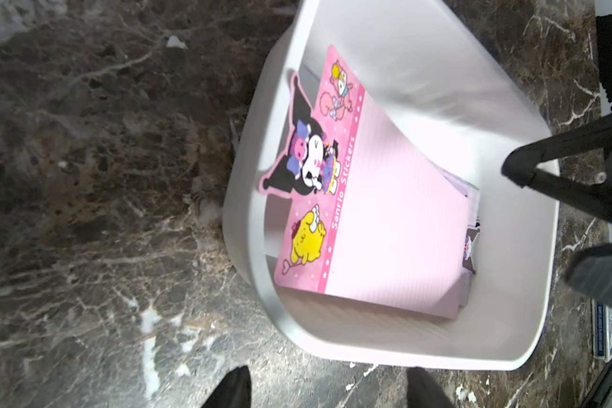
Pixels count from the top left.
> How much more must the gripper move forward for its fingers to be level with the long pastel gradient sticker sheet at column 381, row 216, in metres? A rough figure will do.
0.12 m
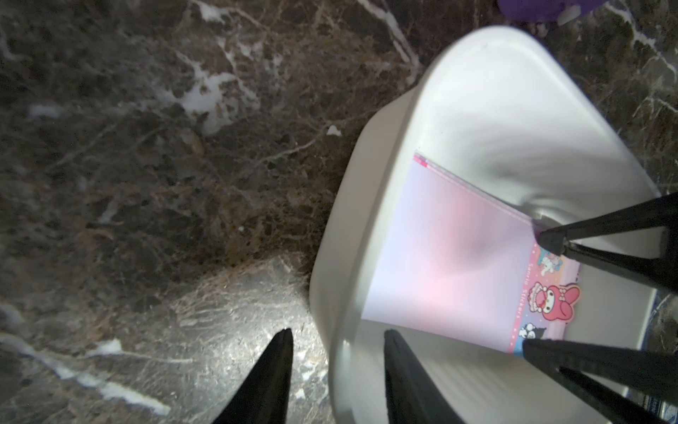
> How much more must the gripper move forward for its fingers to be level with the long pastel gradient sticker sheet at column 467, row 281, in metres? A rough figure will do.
0.06 m
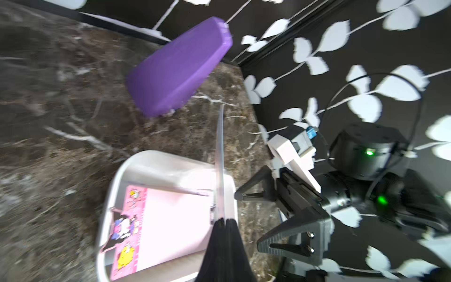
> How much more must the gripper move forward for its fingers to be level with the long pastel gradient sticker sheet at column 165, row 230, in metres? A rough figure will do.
0.11 m
